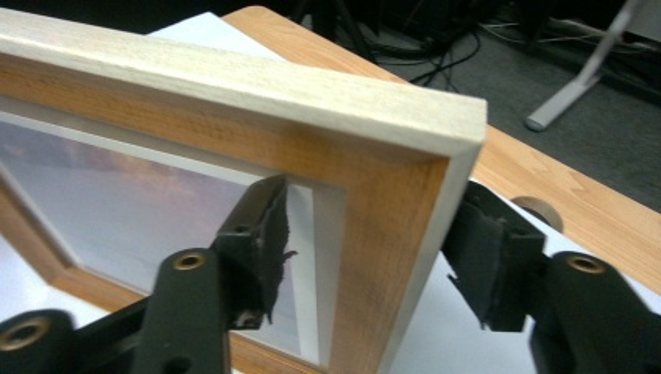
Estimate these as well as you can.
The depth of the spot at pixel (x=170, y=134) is 0.100 m.
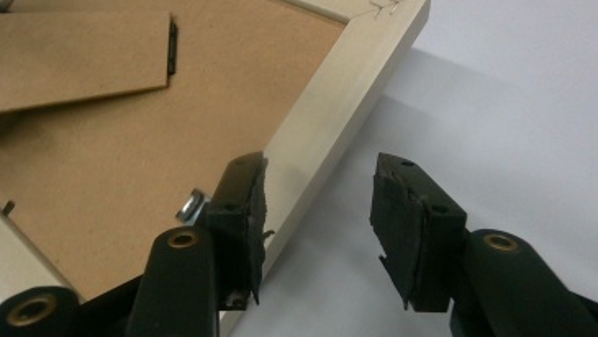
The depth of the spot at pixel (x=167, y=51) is 0.162 m.
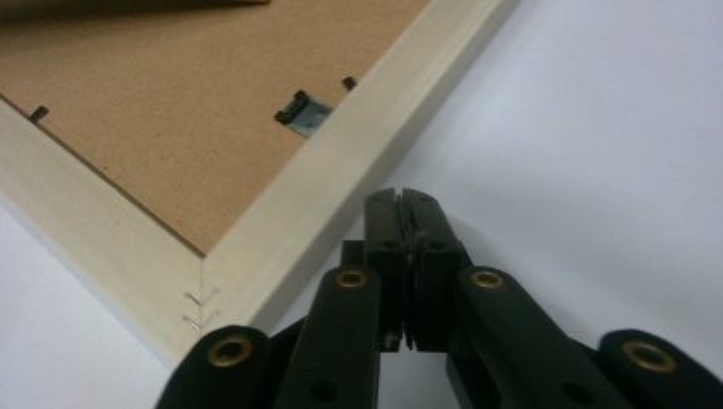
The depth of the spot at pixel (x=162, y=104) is 0.170 m.
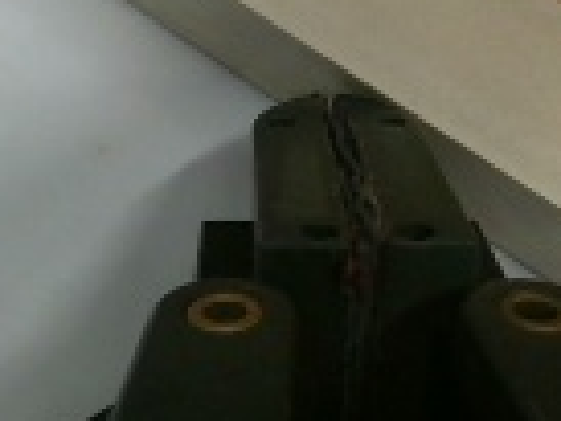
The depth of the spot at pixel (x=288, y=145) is 0.095 m.
